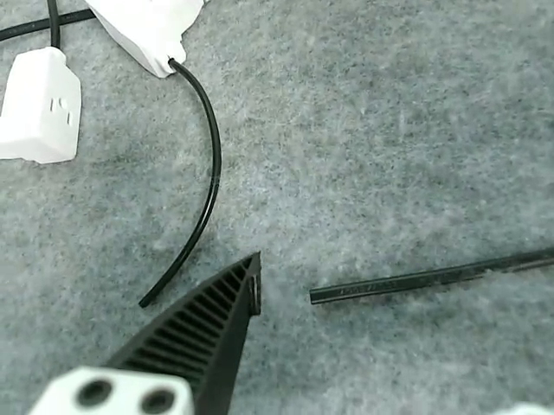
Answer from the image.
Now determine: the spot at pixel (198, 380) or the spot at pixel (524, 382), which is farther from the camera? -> the spot at pixel (524, 382)
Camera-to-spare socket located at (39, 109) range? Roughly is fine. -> 7 inches
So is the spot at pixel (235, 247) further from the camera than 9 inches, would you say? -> no
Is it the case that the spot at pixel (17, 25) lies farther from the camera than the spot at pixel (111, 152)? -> yes
